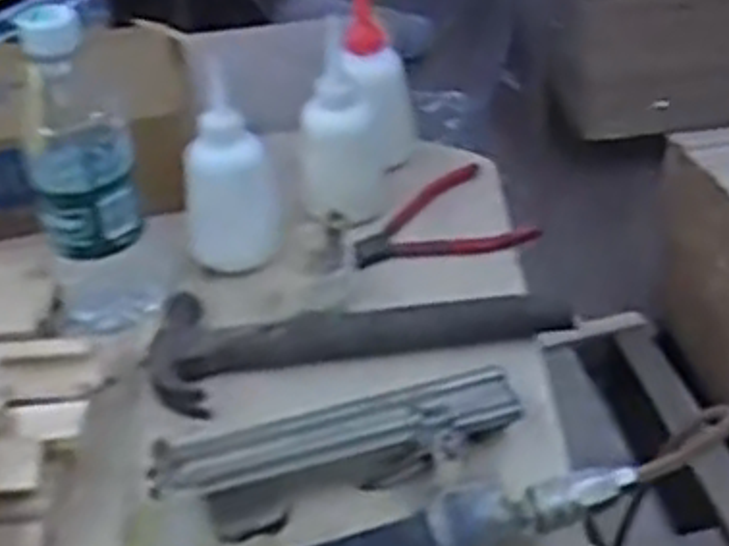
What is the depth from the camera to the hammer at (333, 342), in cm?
73.0
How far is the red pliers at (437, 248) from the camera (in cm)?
86.3
